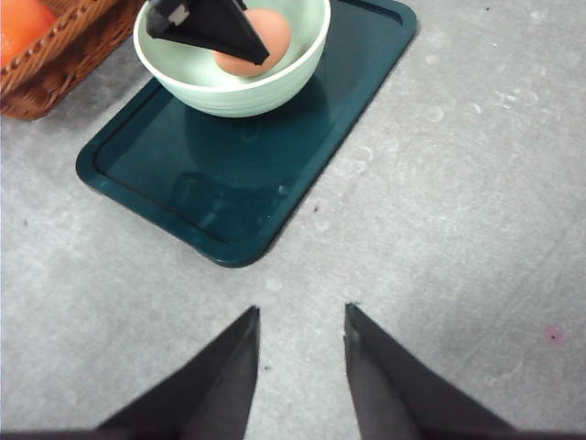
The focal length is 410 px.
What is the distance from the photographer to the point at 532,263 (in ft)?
0.838

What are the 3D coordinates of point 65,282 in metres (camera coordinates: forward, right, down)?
(0.271, -0.153, 0.042)

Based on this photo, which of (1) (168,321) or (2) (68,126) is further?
(2) (68,126)

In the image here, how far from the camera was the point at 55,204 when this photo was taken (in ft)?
0.982

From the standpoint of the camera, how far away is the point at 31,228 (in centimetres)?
29.1

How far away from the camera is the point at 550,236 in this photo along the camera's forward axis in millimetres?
263

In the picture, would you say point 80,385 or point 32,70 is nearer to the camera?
point 80,385

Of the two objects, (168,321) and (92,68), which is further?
(92,68)

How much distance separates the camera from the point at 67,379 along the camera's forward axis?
0.798 ft

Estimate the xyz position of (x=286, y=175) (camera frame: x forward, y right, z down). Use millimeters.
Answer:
(291, -10, -31)

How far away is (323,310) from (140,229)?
13.7cm

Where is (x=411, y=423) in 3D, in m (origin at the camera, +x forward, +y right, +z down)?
(0.069, 0.018, 0.034)

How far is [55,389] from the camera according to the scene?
0.792ft

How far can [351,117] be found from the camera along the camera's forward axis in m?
0.306

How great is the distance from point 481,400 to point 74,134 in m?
0.337

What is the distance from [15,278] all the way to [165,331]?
113 millimetres

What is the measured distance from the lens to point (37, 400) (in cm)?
23.9

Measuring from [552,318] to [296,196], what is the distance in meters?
0.170

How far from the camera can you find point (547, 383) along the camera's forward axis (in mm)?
225

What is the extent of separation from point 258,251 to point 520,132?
0.673ft

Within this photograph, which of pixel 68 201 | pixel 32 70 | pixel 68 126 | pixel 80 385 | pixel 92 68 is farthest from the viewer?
pixel 92 68

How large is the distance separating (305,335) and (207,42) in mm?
194

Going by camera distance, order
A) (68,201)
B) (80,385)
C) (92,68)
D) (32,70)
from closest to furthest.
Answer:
1. (80,385)
2. (32,70)
3. (68,201)
4. (92,68)
